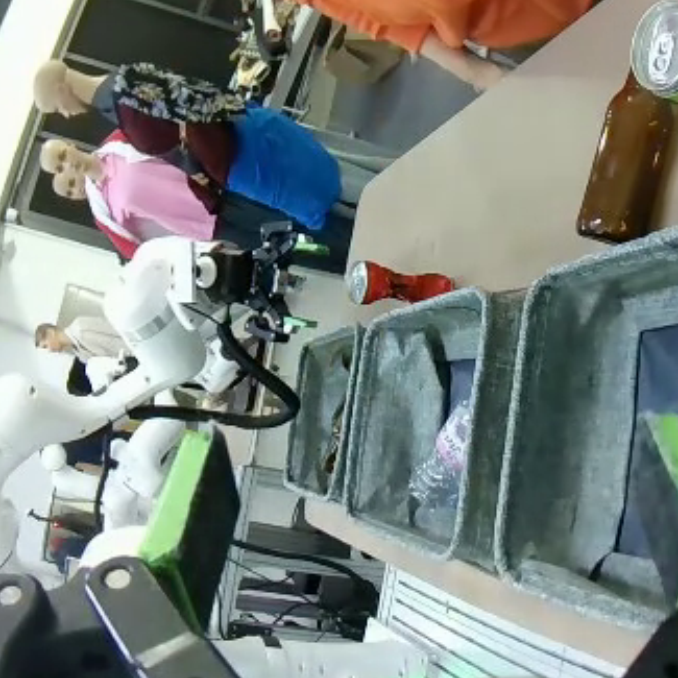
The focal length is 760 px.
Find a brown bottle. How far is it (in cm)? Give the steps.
Location: (628, 167)
Edge pixels: (597, 152), (663, 170)
Size in pixels = √((663 - 597)² + (170 - 152)²) = 68 px
True size ≈ 5.4 cm
Distance = focal length × true size / size in pixels = 760 × 5.4 / 68 = 60.4 cm
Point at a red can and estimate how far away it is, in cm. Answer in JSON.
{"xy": [374, 282], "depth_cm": 85.4}
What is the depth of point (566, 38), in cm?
78.5
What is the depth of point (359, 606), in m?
2.403
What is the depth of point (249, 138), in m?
2.365
